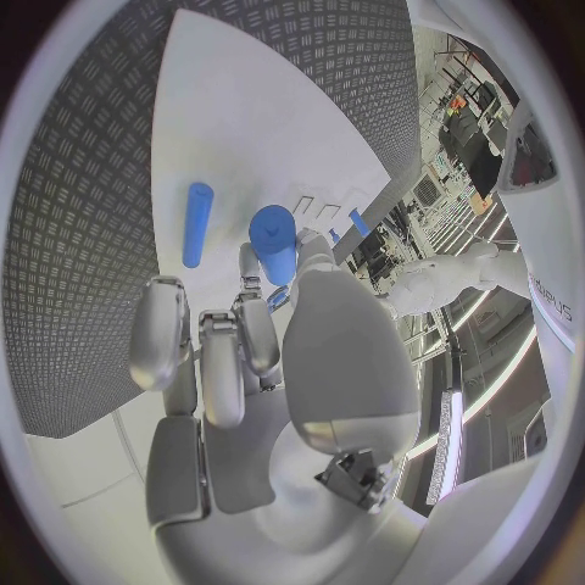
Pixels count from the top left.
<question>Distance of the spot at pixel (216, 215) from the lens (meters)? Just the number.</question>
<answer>0.118</answer>
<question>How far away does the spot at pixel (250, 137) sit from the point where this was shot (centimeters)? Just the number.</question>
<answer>8.6</answer>
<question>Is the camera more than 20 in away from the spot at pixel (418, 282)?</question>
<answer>no</answer>
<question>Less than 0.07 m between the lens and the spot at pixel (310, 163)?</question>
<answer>no</answer>
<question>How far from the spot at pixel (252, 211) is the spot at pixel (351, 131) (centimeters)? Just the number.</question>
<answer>11.8</answer>
